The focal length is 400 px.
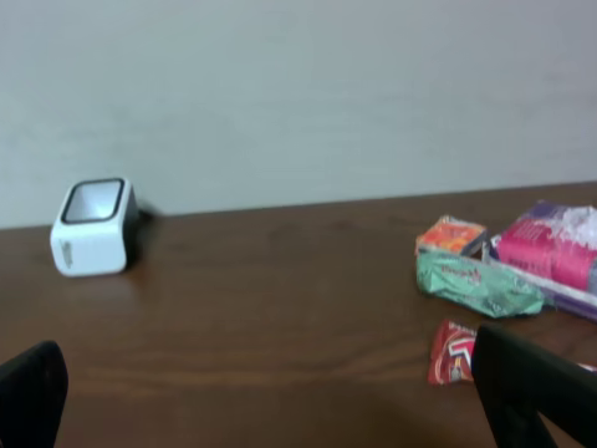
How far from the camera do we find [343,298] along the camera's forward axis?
0.43 meters

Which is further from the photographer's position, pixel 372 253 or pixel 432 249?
pixel 372 253

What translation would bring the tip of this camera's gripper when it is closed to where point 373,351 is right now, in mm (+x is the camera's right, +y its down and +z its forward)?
(74, 76, 263)

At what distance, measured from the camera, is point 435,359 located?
0.33m

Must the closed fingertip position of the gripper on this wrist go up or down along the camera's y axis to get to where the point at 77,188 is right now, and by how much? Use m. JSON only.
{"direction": "up", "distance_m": 0.080}

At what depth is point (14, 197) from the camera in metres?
0.58

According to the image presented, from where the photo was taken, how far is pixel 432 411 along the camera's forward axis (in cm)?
30.3

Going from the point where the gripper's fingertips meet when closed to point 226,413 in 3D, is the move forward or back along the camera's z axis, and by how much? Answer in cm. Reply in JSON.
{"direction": "forward", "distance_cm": 20.6}

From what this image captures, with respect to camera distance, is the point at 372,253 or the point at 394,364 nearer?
the point at 394,364

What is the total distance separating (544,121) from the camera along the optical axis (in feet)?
2.05

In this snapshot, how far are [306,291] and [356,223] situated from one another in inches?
6.91

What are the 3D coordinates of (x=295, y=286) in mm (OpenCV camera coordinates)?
(-4, 69, 446)

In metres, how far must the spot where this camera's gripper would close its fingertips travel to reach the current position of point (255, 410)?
0.24

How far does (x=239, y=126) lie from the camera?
57.1cm

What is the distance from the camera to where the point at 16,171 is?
55.9 centimetres

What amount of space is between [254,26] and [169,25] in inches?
4.29

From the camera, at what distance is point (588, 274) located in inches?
14.72

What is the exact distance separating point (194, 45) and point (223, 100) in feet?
0.26

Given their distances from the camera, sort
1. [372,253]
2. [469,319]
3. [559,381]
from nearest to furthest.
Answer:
[559,381]
[469,319]
[372,253]

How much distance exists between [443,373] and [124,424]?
0.25 metres

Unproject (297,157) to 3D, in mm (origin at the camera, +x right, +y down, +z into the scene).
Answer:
(-2, -99, 603)

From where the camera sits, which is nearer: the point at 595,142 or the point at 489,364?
the point at 489,364

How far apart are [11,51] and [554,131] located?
0.77 meters

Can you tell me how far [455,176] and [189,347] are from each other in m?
0.48

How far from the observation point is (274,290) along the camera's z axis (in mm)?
440

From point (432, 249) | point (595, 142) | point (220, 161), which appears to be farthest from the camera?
point (595, 142)

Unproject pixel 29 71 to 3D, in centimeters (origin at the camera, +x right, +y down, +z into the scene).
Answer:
(-36.0, -20.4, 50.2)
